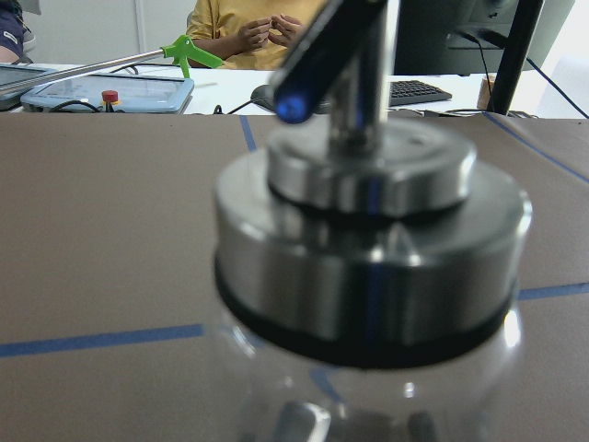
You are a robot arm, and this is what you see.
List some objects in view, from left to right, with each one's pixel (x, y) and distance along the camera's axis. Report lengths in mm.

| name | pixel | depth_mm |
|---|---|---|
| green reacher grabber tool | [183, 49] | 987 |
| black computer mouse | [262, 95] | 963 |
| black keyboard | [408, 92] | 1099 |
| black computer monitor | [430, 40] | 753 |

